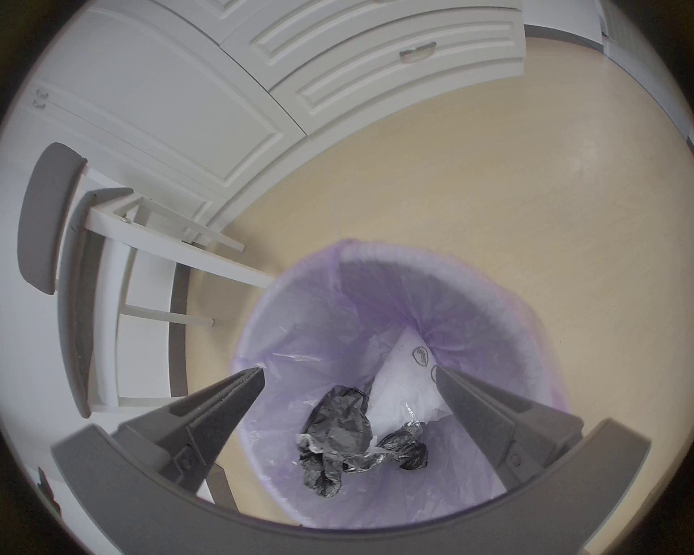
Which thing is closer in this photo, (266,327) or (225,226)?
(266,327)

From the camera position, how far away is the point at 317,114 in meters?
0.433

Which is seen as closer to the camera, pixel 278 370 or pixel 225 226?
pixel 278 370

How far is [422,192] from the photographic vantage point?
1.187ft

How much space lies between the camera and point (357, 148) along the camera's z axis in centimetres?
49.0

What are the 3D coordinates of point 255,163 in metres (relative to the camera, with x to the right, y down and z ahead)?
(-0.310, -0.387, 0.536)

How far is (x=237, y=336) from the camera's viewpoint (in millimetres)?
553

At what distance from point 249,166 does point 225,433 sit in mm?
717

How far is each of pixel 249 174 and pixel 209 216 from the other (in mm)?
300

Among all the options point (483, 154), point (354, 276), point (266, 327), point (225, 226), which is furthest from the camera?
point (225, 226)

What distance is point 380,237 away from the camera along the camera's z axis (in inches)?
15.13

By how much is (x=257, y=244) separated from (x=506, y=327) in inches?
26.41

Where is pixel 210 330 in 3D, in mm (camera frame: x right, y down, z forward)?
(-550, 210, 640)

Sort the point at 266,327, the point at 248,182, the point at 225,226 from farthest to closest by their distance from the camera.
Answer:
the point at 225,226 → the point at 248,182 → the point at 266,327

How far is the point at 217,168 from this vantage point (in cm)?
50.4

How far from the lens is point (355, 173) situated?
0.466 m

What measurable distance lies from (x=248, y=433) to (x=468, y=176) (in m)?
0.526

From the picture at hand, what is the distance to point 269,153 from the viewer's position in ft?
1.691

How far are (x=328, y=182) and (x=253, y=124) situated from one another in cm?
28.9

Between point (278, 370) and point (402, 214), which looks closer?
point (278, 370)

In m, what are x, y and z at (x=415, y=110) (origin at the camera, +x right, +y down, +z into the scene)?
(0.206, -0.502, 0.426)

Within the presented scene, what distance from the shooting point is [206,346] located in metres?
0.636

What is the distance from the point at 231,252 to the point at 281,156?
41.7 cm
